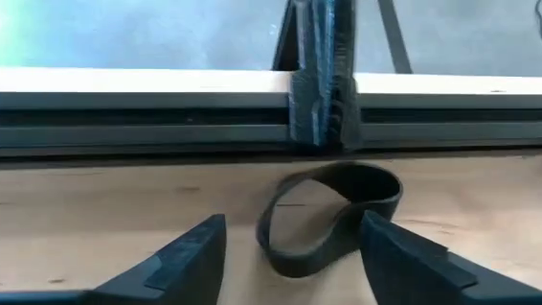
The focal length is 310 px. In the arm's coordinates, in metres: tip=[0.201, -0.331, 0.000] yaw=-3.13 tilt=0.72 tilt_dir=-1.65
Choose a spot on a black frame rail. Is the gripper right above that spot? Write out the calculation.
Black frame rail: at (128, 126)
Spot straight below the gripper: (291, 232)
Error right in the image ≈ -0.062 m
Error up in the image ≈ 0.034 m
Image right, in the arm's axes = (cos(yaw), sin(yaw)) = (cos(-3.13), sin(-3.13)) = (-1.000, -0.012)
Image up, in the arm's axes = (-sin(yaw), cos(yaw)) = (0.012, -1.000)
Move = error right · image right + error up · image up = -0.062 · (-1.000, -0.012) + 0.034 · (0.012, -1.000) = (0.062, -0.033) m
Goal = tip + move = (0.201, -0.331) + (0.062, -0.033) = (0.263, -0.364) m
Distance to move = √(0.062² + (-0.033)²) = 0.070 m
Lined up (within 0.02 m)? 0.070 ≥ 0.02, so no
